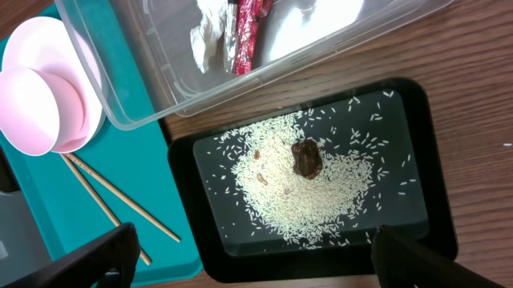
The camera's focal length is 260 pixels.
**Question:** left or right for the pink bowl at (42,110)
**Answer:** left

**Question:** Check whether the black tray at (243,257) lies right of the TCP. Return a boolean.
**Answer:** false

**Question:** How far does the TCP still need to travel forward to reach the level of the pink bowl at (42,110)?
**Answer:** 28.1 centimeters

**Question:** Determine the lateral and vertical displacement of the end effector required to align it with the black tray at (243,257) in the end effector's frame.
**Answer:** 1.6 centimeters left / 21.1 centimeters down

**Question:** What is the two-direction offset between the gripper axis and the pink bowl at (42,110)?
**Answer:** 30.6 centimeters left / 4.0 centimeters down

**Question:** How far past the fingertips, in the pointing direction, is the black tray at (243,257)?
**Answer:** 17.9 centimeters

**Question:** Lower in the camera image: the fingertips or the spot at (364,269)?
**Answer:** the spot at (364,269)

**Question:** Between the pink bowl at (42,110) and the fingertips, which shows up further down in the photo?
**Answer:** the fingertips

